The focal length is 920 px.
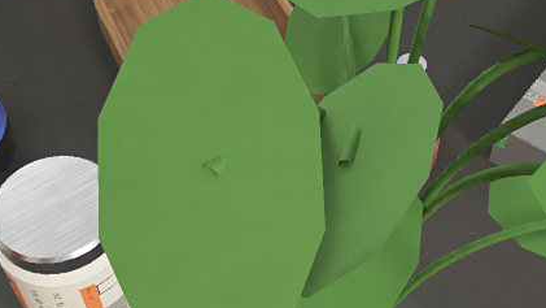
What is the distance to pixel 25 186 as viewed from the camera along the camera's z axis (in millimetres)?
489

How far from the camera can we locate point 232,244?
20.2 centimetres

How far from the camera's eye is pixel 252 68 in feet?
0.694

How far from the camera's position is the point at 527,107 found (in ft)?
2.112

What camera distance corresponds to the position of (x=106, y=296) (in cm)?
49.9

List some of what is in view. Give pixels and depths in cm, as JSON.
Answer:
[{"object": "jar", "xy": [64, 267], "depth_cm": 46.6}]

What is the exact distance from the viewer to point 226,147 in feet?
0.679
